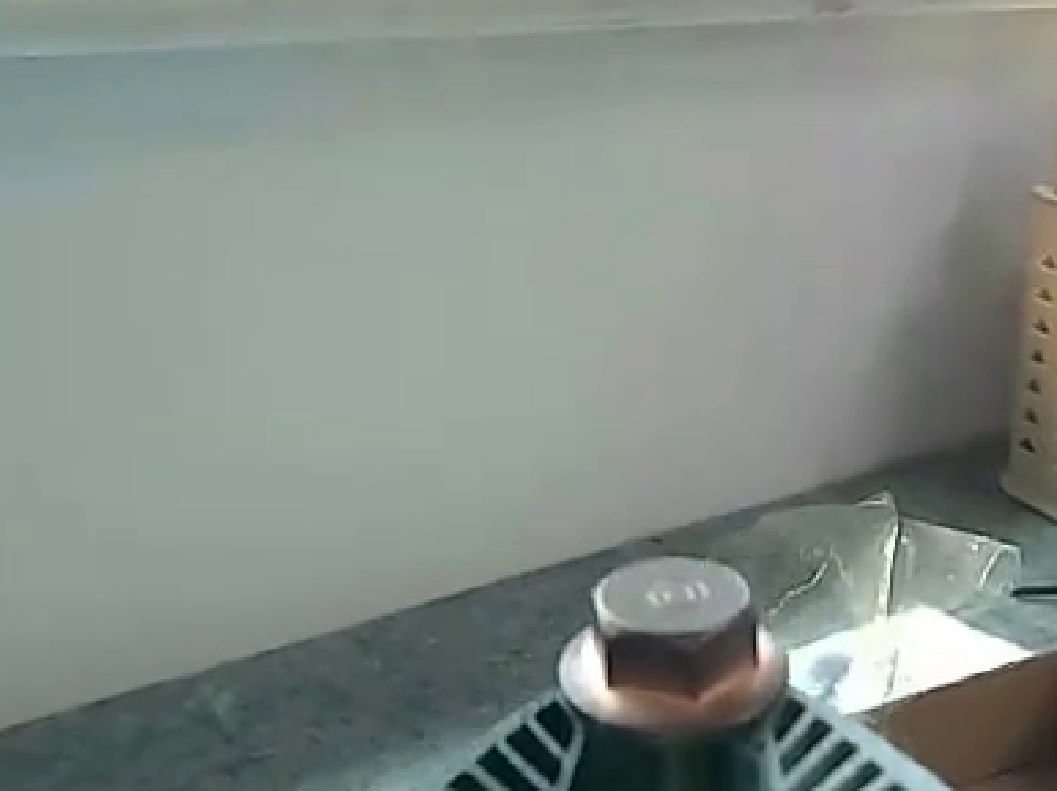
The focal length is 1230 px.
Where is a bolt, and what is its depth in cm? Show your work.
Pixel: (672, 617)
Edges: (595, 628), (757, 628)
Apparent size = 757 - 595 = 162 px
Physical size ~ 1.5 cm
Depth = focal length * physical size / apparent size = 1230 * 1.5 / 162 = 11.4 cm
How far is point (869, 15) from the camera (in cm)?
53.4
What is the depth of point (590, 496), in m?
0.576
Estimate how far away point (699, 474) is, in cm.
60.7
